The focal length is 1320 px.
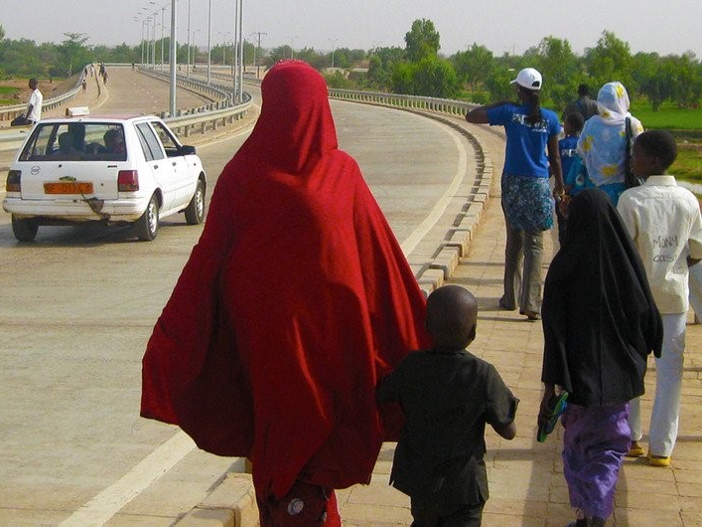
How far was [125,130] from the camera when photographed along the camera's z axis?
49.9 ft

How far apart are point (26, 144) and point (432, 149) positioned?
19191mm

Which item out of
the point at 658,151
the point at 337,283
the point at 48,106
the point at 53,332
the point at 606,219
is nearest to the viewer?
the point at 337,283

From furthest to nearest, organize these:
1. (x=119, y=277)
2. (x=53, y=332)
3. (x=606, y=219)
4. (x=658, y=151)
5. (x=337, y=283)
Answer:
1. (x=119, y=277)
2. (x=53, y=332)
3. (x=658, y=151)
4. (x=606, y=219)
5. (x=337, y=283)

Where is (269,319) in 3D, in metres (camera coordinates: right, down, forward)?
(-0.24, 0.16, 3.84)

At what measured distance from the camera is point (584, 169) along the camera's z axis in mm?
9146

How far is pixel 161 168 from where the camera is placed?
15.8 m

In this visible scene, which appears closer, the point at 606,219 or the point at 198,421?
the point at 198,421

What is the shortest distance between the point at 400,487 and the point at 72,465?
2.66 meters

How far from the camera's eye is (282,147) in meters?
3.90

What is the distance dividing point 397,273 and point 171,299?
2.33 ft

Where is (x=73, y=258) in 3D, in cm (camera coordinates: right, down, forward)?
(-296, -6, 1406)

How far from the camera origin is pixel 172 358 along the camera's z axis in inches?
159

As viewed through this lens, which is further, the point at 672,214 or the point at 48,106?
the point at 48,106

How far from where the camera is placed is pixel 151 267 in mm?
13275

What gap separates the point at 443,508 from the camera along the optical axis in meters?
4.15

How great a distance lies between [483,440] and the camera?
415 centimetres

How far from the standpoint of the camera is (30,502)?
5.77m

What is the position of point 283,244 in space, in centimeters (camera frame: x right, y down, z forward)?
(-20, -6, 383)

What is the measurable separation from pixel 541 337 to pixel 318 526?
5.59 meters

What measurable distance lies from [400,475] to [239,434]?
528mm

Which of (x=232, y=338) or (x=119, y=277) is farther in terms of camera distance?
(x=119, y=277)

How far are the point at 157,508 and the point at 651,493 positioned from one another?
216 cm
